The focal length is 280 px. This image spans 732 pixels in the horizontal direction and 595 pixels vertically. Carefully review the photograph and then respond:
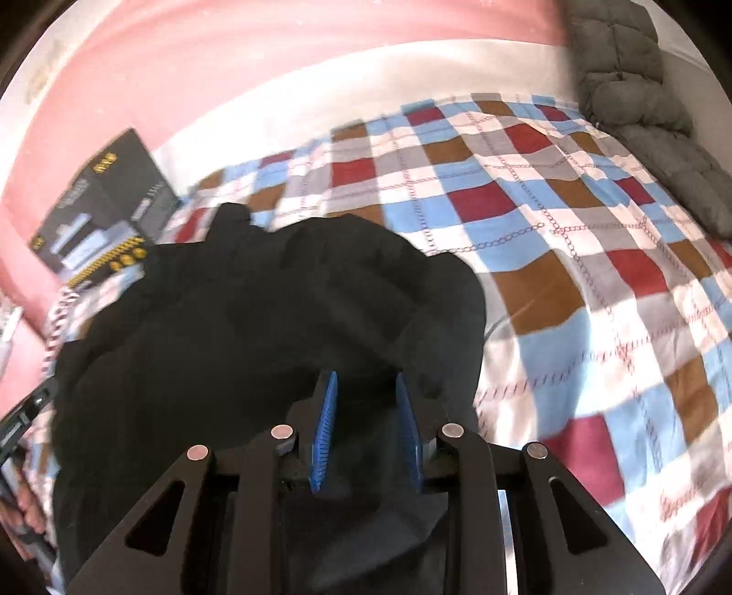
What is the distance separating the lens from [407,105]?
1.519 feet

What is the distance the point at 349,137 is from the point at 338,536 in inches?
22.12

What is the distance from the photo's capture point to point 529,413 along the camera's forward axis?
15.1 cm

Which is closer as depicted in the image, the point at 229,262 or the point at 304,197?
the point at 229,262

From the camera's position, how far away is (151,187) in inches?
16.62

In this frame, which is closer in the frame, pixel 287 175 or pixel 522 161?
pixel 522 161

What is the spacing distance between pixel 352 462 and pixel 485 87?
670mm

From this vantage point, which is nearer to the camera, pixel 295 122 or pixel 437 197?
pixel 437 197

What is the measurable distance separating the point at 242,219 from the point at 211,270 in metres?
0.08

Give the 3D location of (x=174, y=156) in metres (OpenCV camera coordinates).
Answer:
(-0.435, -0.348, 0.468)

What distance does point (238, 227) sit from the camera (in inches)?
10.68

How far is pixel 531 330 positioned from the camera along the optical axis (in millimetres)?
188

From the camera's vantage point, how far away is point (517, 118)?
384 millimetres

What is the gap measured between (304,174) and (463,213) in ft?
0.89

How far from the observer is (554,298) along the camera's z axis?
0.632 feet

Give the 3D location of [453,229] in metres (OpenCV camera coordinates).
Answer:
(0.095, -0.082, 0.281)

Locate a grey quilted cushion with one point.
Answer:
(640, 92)

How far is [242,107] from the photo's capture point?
428mm
